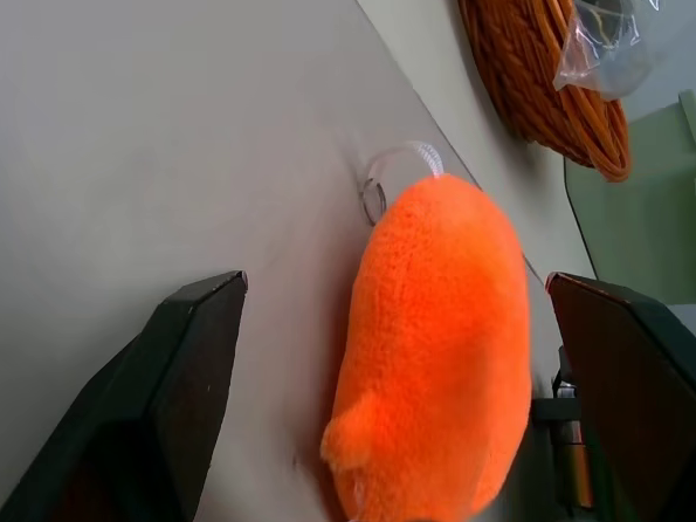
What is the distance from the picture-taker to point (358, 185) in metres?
0.155

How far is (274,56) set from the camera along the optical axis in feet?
0.422

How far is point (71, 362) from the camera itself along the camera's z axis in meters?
0.074

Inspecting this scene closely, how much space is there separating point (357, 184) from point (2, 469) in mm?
117

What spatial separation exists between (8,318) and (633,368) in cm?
9.6

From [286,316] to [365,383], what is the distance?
0.086 feet

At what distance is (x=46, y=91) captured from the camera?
0.263 feet

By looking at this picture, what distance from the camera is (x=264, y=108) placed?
0.400ft

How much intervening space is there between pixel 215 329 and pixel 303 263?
43 millimetres

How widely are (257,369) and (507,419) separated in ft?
0.221

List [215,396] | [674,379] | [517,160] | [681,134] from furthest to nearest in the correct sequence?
[681,134], [517,160], [215,396], [674,379]

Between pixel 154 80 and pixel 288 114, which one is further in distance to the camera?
pixel 288 114

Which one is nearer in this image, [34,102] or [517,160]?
[34,102]

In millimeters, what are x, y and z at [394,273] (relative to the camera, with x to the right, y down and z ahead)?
(11, 3, 112)

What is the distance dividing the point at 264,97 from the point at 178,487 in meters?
0.094

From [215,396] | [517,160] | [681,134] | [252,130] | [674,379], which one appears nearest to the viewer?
[674,379]

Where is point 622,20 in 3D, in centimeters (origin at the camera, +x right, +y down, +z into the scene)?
(15.7, -13.7, 25.7)

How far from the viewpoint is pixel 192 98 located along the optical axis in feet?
0.340

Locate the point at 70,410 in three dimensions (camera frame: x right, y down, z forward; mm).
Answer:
(-37, 20, 62)

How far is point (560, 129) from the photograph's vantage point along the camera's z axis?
0.990 ft

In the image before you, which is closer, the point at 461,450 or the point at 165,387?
the point at 165,387

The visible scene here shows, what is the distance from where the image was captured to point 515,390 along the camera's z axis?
0.411 ft

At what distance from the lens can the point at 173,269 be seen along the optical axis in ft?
0.309
